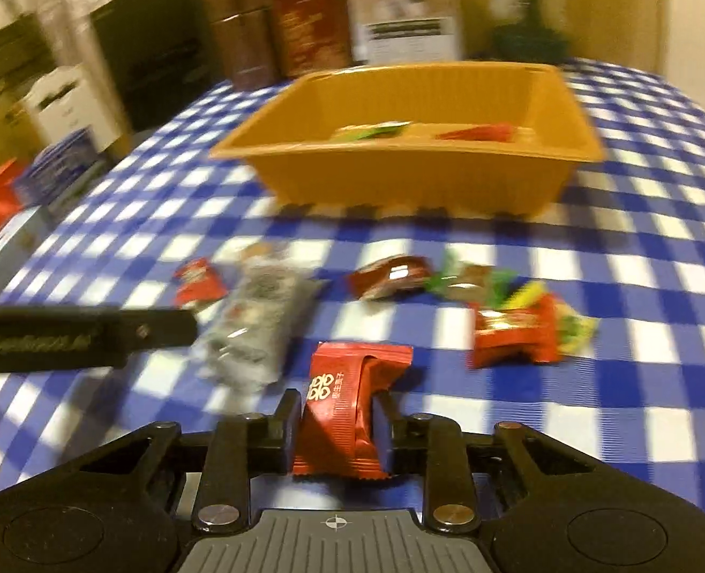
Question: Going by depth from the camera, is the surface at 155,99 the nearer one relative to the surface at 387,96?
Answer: no

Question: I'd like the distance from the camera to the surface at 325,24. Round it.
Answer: 53 cm

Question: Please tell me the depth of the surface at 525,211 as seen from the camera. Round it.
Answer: 26 cm

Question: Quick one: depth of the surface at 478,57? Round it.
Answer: 58 cm

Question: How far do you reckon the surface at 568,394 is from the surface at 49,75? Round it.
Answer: 165 cm

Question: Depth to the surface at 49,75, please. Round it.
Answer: 98 cm

